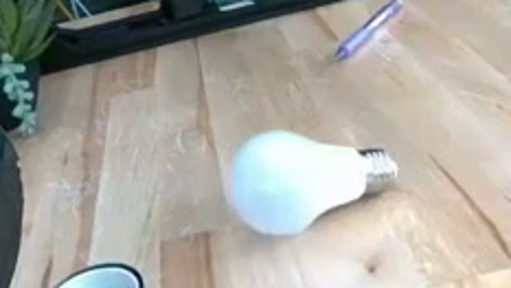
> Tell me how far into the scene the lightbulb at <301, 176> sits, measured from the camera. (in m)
0.394 m
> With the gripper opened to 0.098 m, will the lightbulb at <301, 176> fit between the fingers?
yes
